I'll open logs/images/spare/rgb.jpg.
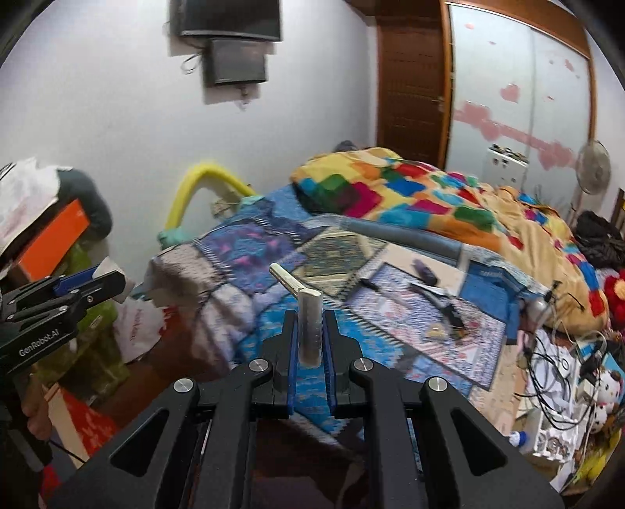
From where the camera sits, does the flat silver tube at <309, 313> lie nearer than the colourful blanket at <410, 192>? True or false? True
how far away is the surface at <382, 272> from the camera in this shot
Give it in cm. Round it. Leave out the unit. 50
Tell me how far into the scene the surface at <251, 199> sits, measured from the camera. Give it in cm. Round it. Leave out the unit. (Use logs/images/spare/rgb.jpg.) 93
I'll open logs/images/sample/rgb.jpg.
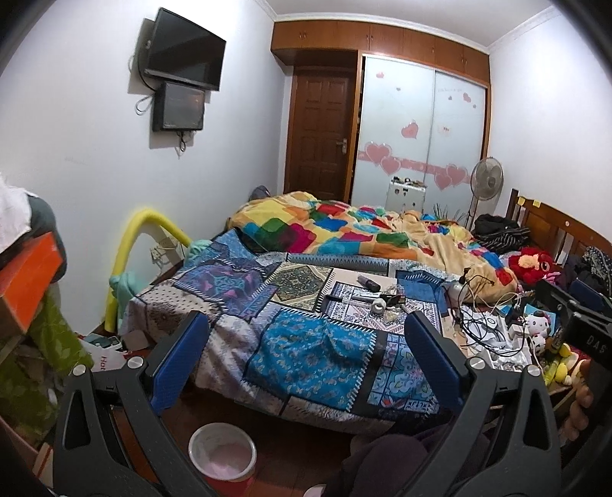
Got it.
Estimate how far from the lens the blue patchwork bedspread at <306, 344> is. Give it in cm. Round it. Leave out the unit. 48
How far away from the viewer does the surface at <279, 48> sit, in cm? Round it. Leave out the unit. 186
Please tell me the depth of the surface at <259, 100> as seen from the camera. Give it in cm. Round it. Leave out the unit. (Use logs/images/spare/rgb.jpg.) 123
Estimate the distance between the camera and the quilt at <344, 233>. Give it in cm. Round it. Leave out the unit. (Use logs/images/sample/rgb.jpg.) 100
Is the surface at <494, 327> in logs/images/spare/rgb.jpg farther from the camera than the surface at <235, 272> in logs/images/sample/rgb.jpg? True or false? False
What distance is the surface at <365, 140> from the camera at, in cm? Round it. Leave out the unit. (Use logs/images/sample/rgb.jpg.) 214
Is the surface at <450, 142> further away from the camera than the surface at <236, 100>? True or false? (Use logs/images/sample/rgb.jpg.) True
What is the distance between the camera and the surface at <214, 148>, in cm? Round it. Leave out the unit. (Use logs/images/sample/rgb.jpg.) 157
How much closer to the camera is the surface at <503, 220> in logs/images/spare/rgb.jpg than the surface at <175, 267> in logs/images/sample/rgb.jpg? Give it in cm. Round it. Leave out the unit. 63
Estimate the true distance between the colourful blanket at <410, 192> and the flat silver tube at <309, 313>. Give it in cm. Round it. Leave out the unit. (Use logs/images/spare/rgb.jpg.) 83
